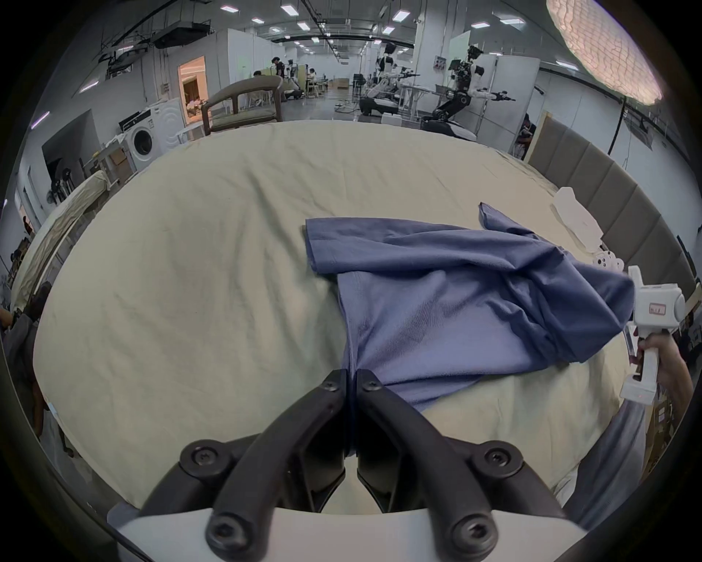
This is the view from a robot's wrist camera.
Question: Pixel (203, 233) or the shirt seen at (455, 304): which one is nearer the camera?
Answer: shirt seen at (455, 304)

Question: What's the camera-distance offset of pixel (229, 250) beyond pixel (491, 416)? Answer in millimetres.
Answer: 95

Question: Tell me the distance from the camera to pixel (460, 164). Answer in millimetres.
Answer: 492

